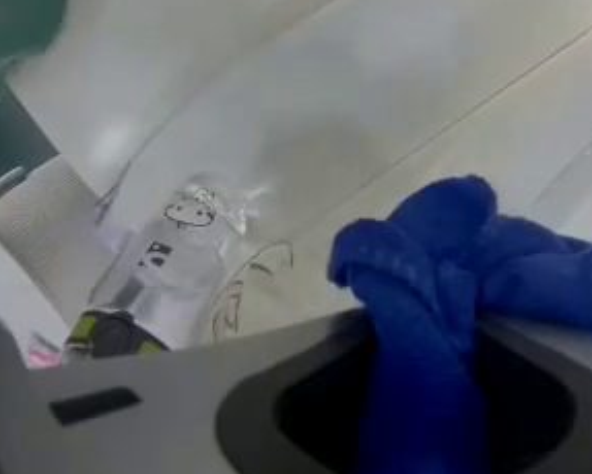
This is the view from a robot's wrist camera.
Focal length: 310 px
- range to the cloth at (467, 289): 9.2 cm
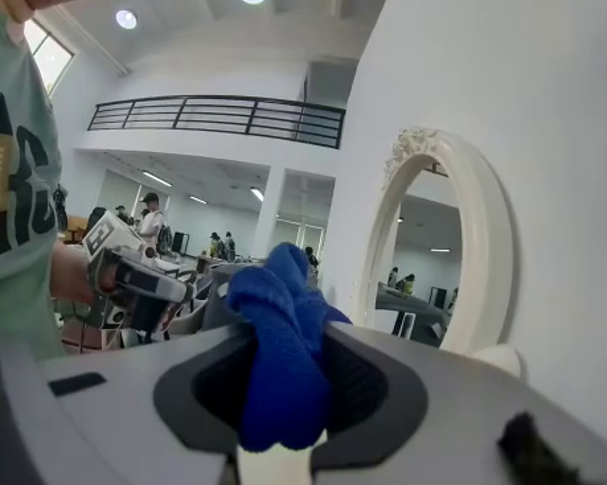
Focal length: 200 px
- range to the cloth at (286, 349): 9.0 cm
